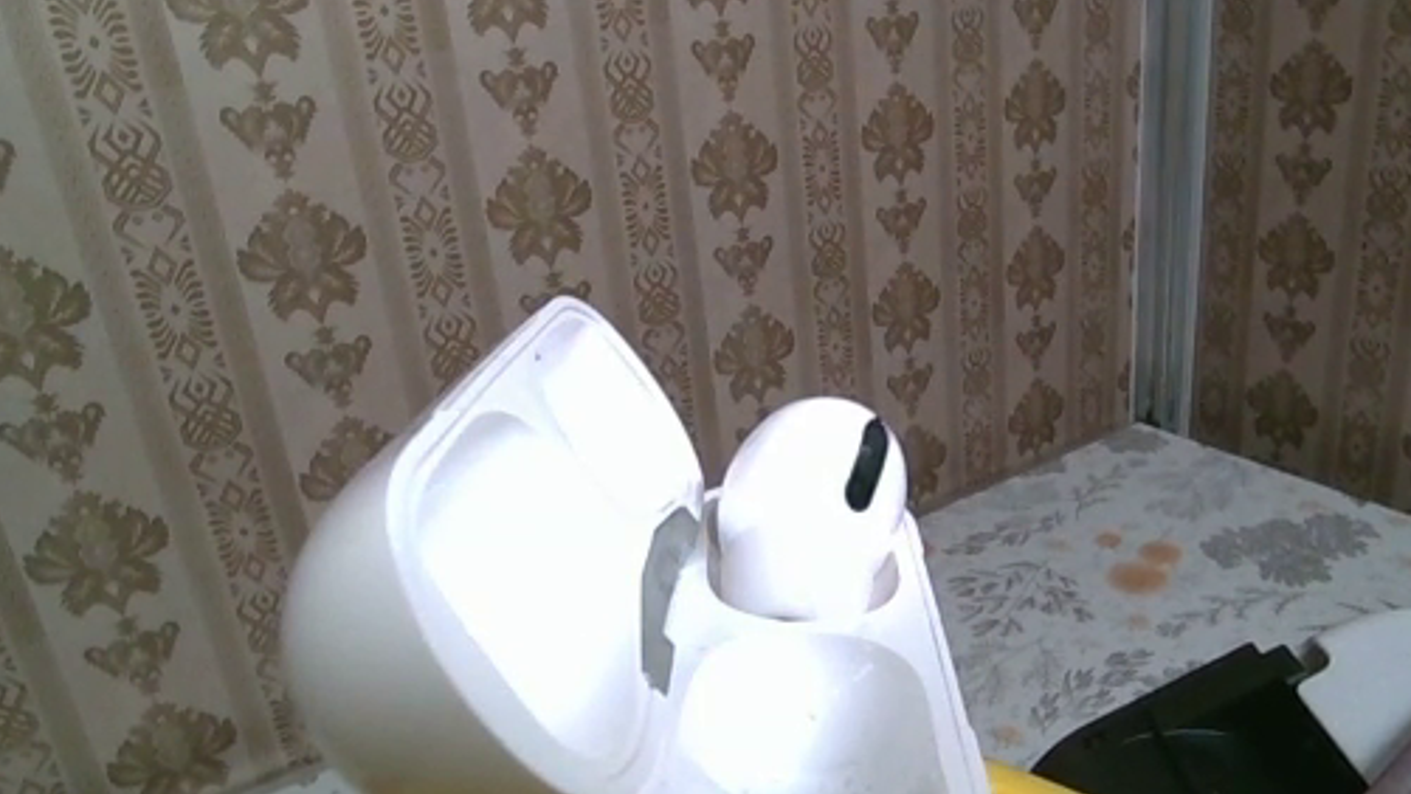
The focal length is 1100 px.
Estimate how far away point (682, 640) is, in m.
0.07
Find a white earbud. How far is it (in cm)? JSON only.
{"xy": [812, 482], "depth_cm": 8.5}
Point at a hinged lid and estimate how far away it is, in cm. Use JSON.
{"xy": [468, 679], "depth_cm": 4.8}
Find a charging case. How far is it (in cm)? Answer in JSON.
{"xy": [781, 775], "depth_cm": 6.2}
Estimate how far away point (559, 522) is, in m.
0.07
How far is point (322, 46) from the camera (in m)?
0.59
